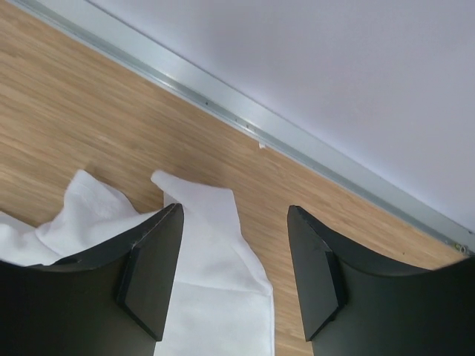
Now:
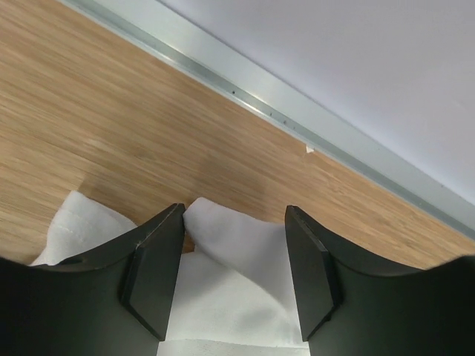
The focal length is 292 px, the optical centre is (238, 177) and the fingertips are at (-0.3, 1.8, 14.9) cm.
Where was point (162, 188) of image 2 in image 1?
[149, 170]
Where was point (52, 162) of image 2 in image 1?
[74, 150]
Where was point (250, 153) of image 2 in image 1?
[215, 147]
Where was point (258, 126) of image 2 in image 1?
[222, 128]
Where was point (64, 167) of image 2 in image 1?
[82, 154]
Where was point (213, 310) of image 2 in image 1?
[186, 259]
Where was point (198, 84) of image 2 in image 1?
[177, 98]
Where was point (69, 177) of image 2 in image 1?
[84, 161]
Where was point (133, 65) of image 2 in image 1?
[131, 85]
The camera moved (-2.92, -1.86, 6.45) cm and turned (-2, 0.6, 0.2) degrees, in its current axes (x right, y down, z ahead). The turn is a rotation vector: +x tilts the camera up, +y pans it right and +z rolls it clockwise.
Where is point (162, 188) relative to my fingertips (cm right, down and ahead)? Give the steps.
Match in image 1: (149, 170)
Lens distortion: small
With the camera's turn undone = (149, 170) rotated by (2, -0.6, -0.2) degrees = (145, 160)
Disparity in y = 160 − 188 = -28 px
Pixels from centre = 160 − 177 = -17 px
Depth = (focal length × move down − pixels from centre × move ahead) / disparity = (292 × (-1.86) − (-17) × 6.45) / (-28) = (-543.12 − (-109.65)) / (-28) = -433.47 / (-28) = 15.5 cm
Right of the camera = (x − centre x) × depth / focal length = (162 − 238) × 15.5 / 292 = -4.0 cm
Down from the camera = (y − centre y) × depth / focal length = (188 − 177) × 15.5 / 292 = 0.6 cm
Offset = (right, down, depth) − fingertips = (-4.0, 0.6, 15.5) − (-0.3, 1.8, 14.9) = (-3.7, -1.2, 0.6) cm
Between the fingers? maybe
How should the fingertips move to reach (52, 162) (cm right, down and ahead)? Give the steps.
Match in image 1: (74, 150)
Lens distortion: small
With the camera's turn undone = (74, 150) rotated by (2, -0.6, -0.2) degrees = (69, 140)
Disparity in y = 140 − 162 = -22 px
Pixels from centre = 140 − 177 = -37 px
Depth = (focal length × move down − pixels from centre × move ahead) / disparity = (292 × (-1.86) − (-37) × 6.45) / (-22) = (-543.12 − (-238.65)) / (-22) = -304.47 / (-22) = 13.8 cm
Right of the camera = (x − centre x) × depth / focal length = (52 − 238) × 13.8 / 292 = -8.8 cm
Down from the camera = (y − centre y) × depth / focal length = (162 − 177) × 13.8 / 292 = -0.7 cm
Offset = (right, down, depth) − fingertips = (-8.8, -0.7, 13.8) − (-0.3, 1.8, 14.9) = (-8.5, -2.5, -1.1) cm
Between the fingers? no
